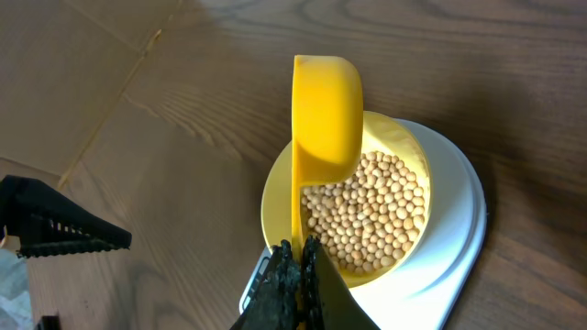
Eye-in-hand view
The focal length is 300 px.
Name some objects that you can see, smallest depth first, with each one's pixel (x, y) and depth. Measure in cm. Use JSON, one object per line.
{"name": "white kitchen scale", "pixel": [422, 292], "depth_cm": 19.2}
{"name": "yellow bowl", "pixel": [382, 133], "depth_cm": 19.7}

